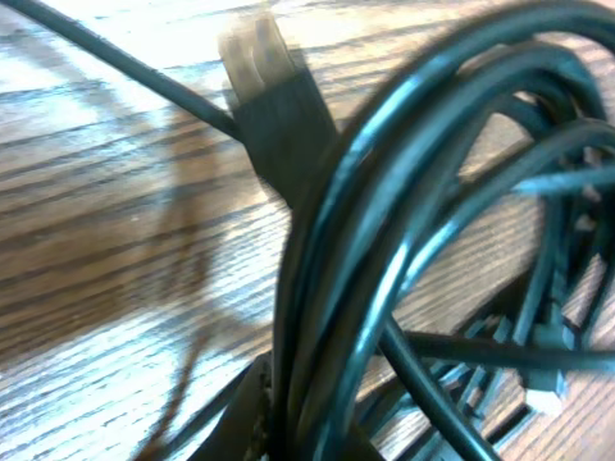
- what is distance of the point at (114, 234) to the camera
- 106mm
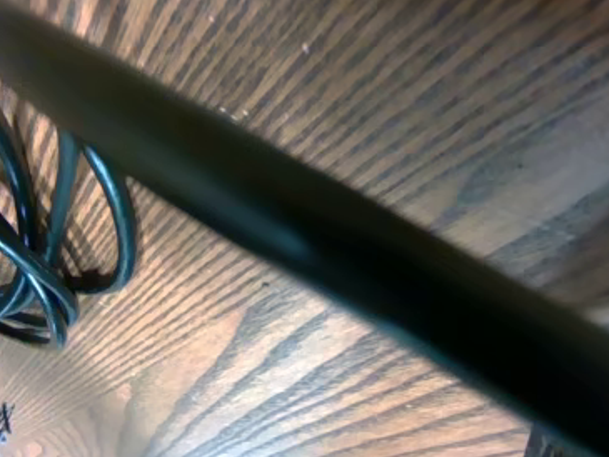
- what is distance of the point at (351, 351) to the camera
- 133mm
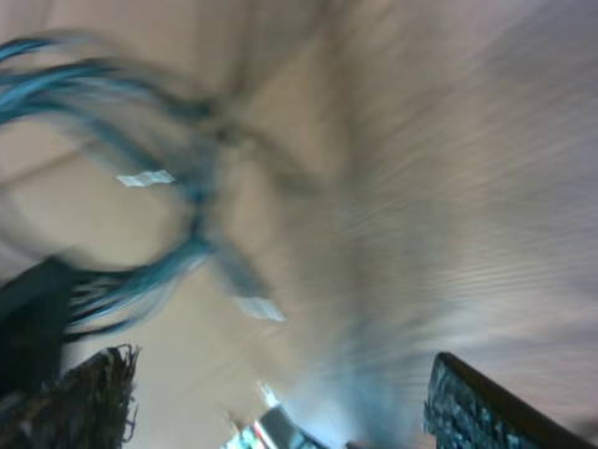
- what is distance of the point at (290, 89) to the camera
- 213mm
